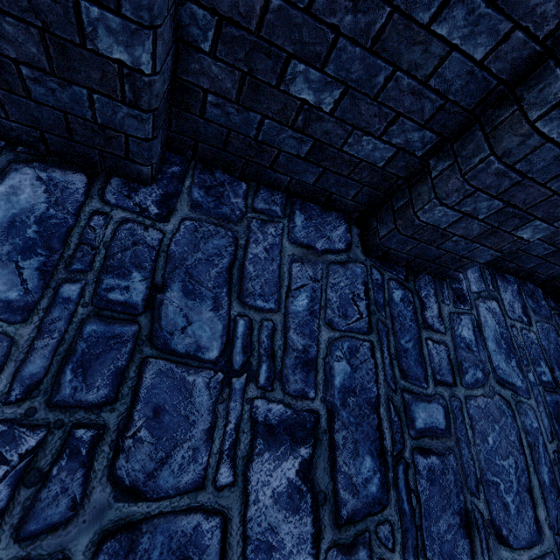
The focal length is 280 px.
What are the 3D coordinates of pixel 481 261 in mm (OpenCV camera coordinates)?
(1763, -164, 2447)

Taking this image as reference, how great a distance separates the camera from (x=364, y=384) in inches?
76.5

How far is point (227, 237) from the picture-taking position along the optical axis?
1985mm

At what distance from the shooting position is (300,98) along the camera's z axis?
1695 millimetres

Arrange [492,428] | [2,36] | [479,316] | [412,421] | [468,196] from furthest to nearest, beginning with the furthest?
1. [479,316]
2. [492,428]
3. [412,421]
4. [468,196]
5. [2,36]

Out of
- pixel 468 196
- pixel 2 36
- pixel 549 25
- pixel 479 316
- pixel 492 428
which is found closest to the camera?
pixel 2 36

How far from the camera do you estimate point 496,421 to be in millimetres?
2295

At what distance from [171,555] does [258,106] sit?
2366mm

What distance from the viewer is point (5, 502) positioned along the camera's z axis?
42.9 inches

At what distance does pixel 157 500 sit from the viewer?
1.27m

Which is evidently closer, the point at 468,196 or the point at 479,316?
the point at 468,196

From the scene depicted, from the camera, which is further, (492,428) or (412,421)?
(492,428)

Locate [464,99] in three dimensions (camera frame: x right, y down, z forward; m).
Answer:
(1.08, -1.06, 1.64)

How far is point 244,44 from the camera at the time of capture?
4.82 feet

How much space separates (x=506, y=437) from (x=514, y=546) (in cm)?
69

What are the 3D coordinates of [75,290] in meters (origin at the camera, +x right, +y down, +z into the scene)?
(-1.08, 0.05, 1.48)

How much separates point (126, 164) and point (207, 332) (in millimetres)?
1161

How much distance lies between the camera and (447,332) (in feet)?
8.19

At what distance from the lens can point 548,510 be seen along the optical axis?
6.99 feet

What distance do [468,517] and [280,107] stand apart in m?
2.92

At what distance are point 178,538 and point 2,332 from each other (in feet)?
4.02

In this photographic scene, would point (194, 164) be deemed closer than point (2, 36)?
No

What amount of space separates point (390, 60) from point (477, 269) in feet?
8.24
